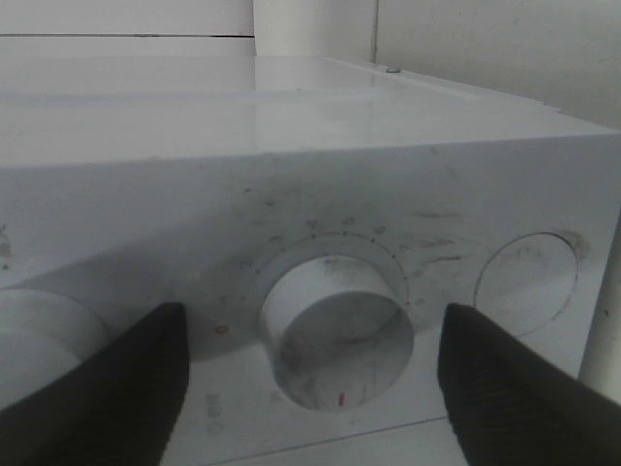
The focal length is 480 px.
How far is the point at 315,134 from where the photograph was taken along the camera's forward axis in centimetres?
13.1

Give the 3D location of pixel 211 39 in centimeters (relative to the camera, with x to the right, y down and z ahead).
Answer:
(-17.6, -30.8, 85.9)

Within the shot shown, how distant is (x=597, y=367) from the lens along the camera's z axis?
0.184 m

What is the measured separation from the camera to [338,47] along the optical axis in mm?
455

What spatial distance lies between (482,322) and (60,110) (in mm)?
138

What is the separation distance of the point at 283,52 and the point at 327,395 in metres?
0.634

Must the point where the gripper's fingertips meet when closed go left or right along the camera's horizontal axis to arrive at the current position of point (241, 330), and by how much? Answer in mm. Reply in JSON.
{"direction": "left", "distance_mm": 19}

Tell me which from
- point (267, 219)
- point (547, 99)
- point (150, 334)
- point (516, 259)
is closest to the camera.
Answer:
point (150, 334)

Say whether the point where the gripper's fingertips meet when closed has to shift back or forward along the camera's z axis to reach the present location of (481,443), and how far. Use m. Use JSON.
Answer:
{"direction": "back", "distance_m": 0.023}

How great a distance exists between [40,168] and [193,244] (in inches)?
1.41

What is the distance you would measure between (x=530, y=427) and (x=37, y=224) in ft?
0.340

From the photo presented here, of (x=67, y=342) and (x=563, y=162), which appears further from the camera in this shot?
(x=563, y=162)

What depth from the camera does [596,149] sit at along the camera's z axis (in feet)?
0.450

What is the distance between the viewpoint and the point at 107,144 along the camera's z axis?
11.7cm

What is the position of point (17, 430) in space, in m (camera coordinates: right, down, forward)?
(-0.040, 0.030, 0.067)

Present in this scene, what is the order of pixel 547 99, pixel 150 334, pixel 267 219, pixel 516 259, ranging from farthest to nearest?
1. pixel 547 99
2. pixel 516 259
3. pixel 267 219
4. pixel 150 334

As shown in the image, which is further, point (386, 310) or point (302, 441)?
point (302, 441)

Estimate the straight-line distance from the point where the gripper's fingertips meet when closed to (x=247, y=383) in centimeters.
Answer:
2.8

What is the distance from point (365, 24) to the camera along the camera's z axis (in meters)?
0.386

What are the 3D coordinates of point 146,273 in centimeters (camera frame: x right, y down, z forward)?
(-3.9, 1.4, 11.6)

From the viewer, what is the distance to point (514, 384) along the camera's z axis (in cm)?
8.5

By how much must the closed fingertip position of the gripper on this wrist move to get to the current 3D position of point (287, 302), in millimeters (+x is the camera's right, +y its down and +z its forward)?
(-6, -10, -3)

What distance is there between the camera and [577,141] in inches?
5.30

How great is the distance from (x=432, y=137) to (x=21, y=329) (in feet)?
0.345

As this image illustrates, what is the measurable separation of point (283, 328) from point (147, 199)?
43 millimetres

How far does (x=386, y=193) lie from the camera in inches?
4.91

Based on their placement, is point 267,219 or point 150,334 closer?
point 150,334
